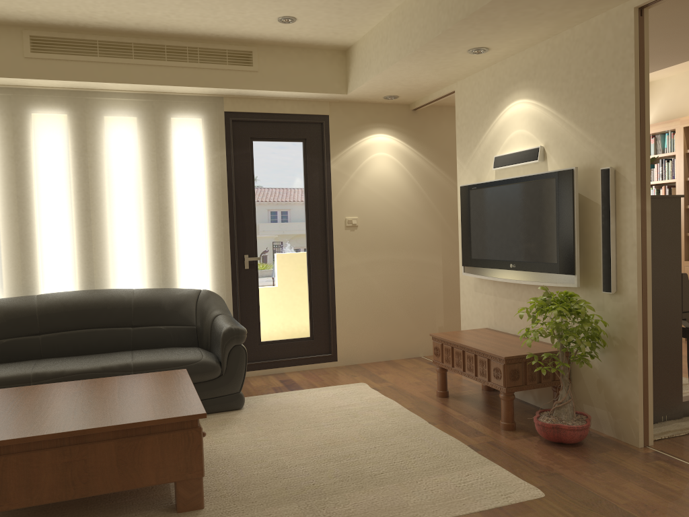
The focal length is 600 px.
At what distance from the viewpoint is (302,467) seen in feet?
11.1

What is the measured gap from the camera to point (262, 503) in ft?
9.67

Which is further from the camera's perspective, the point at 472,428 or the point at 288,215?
the point at 288,215

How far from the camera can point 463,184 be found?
17.0 ft

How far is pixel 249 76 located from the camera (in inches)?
206

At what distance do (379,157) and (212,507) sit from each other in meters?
3.92

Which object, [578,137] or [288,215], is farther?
[288,215]

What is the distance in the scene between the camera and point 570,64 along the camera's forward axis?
3.89 m

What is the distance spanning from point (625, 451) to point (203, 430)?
8.79ft

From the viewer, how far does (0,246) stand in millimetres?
4854

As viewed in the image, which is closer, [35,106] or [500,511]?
[500,511]

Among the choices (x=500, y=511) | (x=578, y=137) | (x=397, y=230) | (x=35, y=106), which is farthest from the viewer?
(x=397, y=230)

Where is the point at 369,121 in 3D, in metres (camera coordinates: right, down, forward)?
(0.25, -1.37, 5.95)

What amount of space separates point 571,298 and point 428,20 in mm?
2067

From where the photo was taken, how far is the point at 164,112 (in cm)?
526

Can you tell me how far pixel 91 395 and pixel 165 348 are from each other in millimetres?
1453

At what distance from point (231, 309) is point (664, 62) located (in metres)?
4.22

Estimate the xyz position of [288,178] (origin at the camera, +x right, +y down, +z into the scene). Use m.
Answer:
(-0.53, -0.77, 5.74)

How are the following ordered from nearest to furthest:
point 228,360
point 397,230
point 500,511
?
point 500,511
point 228,360
point 397,230

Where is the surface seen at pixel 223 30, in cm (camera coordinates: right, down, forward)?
(-99, -186, 486)

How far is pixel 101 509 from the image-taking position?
296cm

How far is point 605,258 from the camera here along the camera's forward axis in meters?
3.64

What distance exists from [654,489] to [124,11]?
4.55 metres
